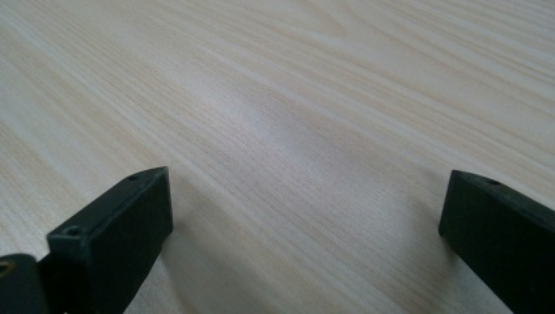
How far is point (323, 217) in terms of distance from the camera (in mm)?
100

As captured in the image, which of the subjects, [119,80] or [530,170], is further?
[119,80]

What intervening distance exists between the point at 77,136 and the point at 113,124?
0.014 m

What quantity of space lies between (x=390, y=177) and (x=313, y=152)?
30mm

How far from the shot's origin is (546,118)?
0.118 metres

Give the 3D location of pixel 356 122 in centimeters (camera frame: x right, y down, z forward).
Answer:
(3.3, -1.4, 11.8)

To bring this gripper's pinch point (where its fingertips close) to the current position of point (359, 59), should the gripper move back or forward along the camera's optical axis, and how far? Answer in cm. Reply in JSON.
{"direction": "forward", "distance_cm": 2.2}

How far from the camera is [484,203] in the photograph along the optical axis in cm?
6.8

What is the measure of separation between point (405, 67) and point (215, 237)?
0.112 metres

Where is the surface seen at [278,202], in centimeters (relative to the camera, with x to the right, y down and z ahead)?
(0.0, 1.6, 10.3)

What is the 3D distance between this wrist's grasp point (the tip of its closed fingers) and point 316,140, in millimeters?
15

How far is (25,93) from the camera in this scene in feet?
0.414

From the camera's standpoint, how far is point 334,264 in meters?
0.093

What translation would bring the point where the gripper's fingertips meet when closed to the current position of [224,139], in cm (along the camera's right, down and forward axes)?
(-3.0, -1.4, 0.3)

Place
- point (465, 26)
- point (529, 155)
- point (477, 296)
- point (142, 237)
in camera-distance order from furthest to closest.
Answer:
point (465, 26) > point (529, 155) > point (477, 296) > point (142, 237)

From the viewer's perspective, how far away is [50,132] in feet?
0.383

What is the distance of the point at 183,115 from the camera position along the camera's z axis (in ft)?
0.394

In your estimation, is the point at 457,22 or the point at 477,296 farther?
the point at 457,22

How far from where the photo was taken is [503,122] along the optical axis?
0.386 feet

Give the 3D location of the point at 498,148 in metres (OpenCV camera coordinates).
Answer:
(0.088, -0.003, 0.112)

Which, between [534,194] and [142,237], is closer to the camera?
[142,237]

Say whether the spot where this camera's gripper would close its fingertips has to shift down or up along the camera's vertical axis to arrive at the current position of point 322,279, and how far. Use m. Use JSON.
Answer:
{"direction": "down", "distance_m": 0.033}

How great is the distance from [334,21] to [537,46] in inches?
3.87

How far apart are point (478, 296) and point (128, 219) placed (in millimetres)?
103

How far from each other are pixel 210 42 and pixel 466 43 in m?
0.126

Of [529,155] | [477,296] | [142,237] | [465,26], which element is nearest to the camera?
[142,237]

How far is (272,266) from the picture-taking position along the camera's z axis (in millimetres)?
93
